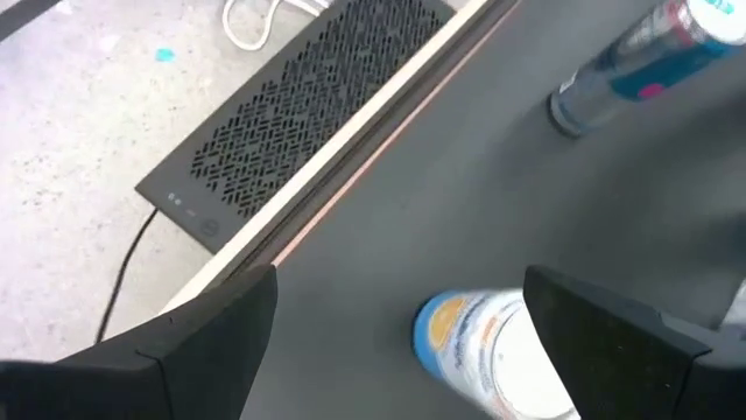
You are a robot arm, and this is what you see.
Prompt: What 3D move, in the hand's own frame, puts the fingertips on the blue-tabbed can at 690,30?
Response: Right by 0.180 m, up by 0.082 m and forward by 0.155 m

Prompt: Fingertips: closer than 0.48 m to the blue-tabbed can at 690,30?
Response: Yes

